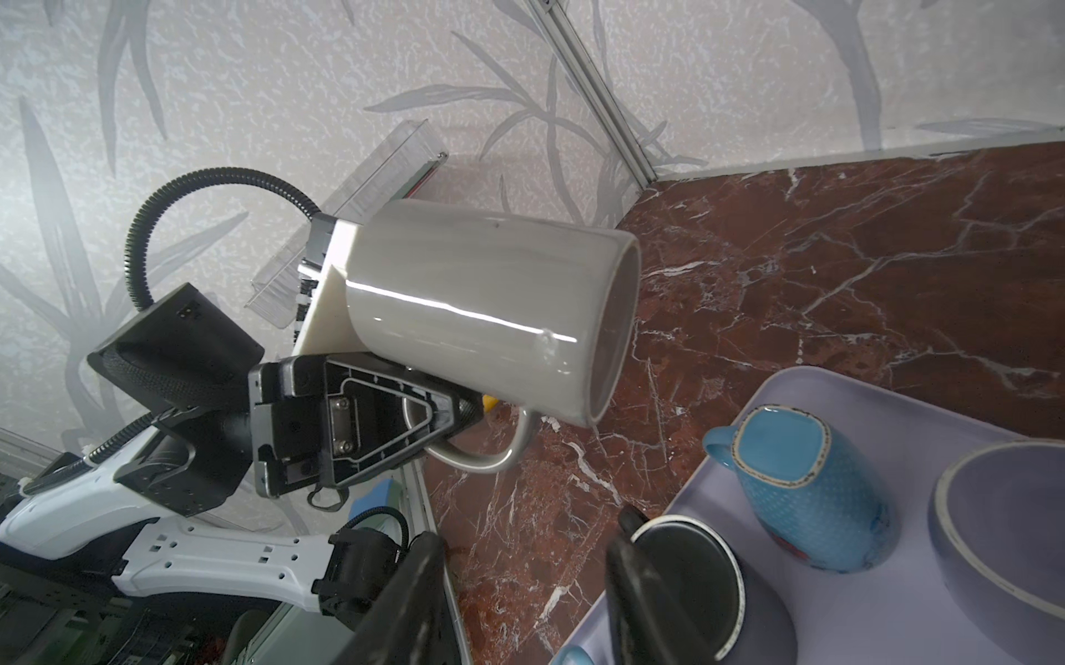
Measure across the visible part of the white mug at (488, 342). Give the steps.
Real span ≈ 12.2 cm
Edges: (352, 322), (622, 362)
Apparent span = √((622 - 352)² + (362 - 322)²) = 273 px
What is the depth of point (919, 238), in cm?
35.2
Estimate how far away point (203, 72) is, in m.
0.518
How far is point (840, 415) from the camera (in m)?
0.309
